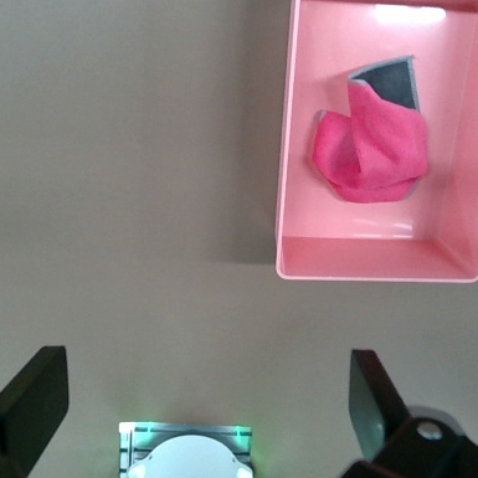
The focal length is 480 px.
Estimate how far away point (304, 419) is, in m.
0.719
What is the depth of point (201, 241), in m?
0.629
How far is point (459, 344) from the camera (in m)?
0.693
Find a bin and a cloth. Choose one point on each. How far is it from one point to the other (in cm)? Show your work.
Bin: pixel (379, 260), depth ≈ 58.6 cm
Cloth: pixel (374, 150), depth ≈ 54.8 cm
Offset across the image ≈ 13.2 cm
Depth offset = 58.6 − 54.8 = 3.8 cm
Total distance = √(offset across the image² + depth offset²) = √(13.2² + 3.8²) = 13.7 cm
